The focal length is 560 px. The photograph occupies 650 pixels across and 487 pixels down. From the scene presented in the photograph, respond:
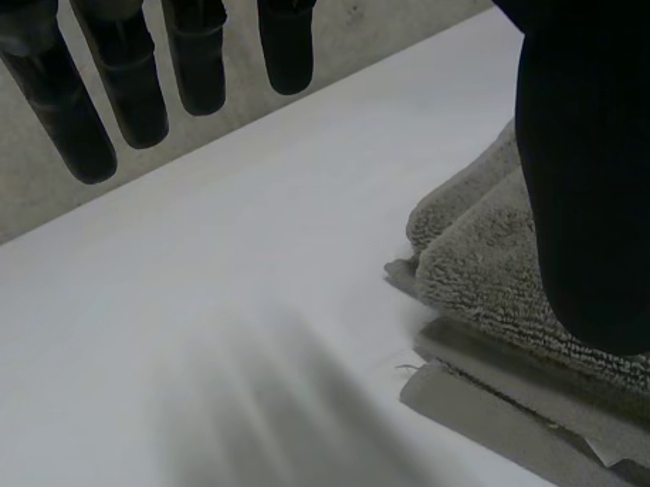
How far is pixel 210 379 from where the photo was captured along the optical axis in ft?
0.955

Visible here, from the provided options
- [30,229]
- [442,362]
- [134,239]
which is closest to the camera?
[442,362]

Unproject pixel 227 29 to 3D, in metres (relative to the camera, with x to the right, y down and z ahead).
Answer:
(-0.123, -0.269, 0.713)

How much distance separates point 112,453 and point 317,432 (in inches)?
4.27

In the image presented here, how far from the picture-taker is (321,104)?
71.0 cm

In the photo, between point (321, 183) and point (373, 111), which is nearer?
point (321, 183)

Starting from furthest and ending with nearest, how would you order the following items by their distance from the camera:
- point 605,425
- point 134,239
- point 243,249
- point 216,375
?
point 134,239 → point 243,249 → point 216,375 → point 605,425

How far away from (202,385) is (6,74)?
522 millimetres

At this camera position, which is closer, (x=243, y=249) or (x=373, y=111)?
(x=243, y=249)

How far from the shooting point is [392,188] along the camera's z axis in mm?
420

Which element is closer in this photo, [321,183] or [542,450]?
[542,450]

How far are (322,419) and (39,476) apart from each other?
15.3cm

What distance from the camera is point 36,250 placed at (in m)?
0.603

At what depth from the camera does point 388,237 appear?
357mm

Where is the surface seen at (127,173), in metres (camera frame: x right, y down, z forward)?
(-0.255, -0.089, 0.713)

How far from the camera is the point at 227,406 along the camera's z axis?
0.267 meters

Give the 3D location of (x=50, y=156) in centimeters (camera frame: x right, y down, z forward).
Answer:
(-33.5, -10.6, 67.0)

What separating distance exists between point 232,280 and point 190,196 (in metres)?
0.214

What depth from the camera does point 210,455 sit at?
24.4cm

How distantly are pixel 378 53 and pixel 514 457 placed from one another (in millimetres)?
702

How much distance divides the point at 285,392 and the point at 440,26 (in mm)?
712

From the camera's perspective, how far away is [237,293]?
0.359 metres

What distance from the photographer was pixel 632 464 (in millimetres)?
180
